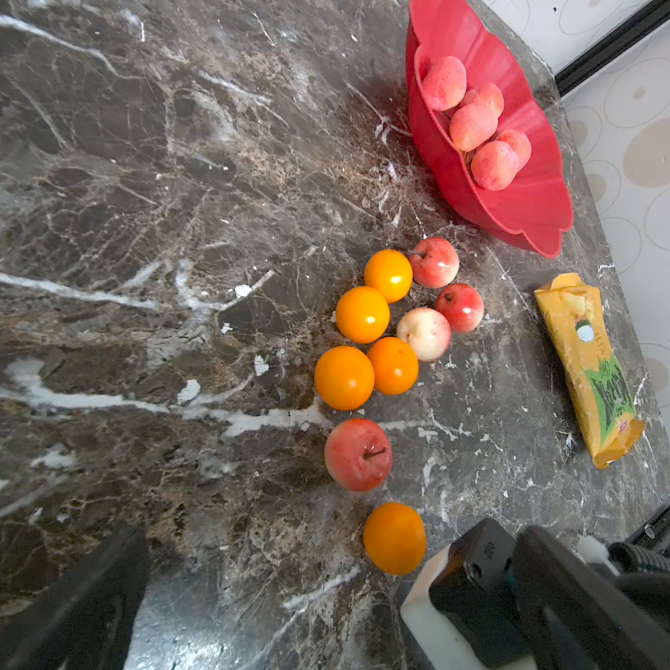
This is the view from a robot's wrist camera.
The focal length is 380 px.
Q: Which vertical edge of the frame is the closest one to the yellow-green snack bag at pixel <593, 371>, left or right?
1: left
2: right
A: 2
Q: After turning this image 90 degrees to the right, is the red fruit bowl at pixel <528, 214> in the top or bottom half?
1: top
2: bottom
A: 2
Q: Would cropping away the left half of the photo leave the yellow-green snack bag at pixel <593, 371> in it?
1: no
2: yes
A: 2
